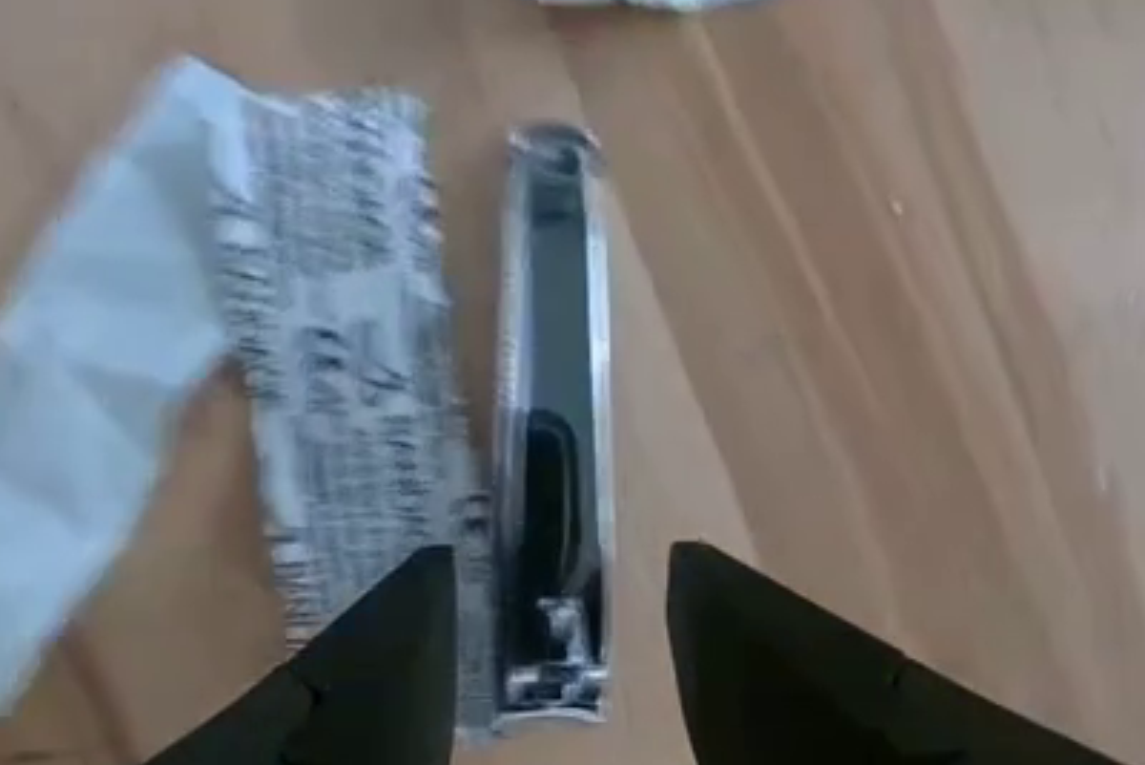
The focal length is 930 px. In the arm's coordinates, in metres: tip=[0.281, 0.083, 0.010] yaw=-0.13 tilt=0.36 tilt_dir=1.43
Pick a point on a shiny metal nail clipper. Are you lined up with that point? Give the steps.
Shiny metal nail clipper: at (556, 505)
Where the gripper would land: (567, 559)
Gap right in the picture ≈ -0.002 m
Gap up in the picture ≈ 0.007 m
Picture right, in the arm's axes = (cos(yaw), sin(yaw)) = (cos(-0.13), sin(-0.13)) = (0.992, -0.130)
Picture up, in the arm's axes = (-sin(yaw), cos(yaw)) = (0.130, 0.992)
Move = gap right * picture right + gap up * picture up = -0.002 * (0.992, -0.130) + 0.007 * (0.130, 0.992) = (-0.001, 0.007) m
New position = tip + move = (0.281, 0.083) + (-0.001, 0.007) = (0.280, 0.090) m
Distance to move = sqrt((-0.001)^2 + 0.007^2) = 0.007 m
Lined up (within 0.02 m)? 0.007 < 0.02, so yes
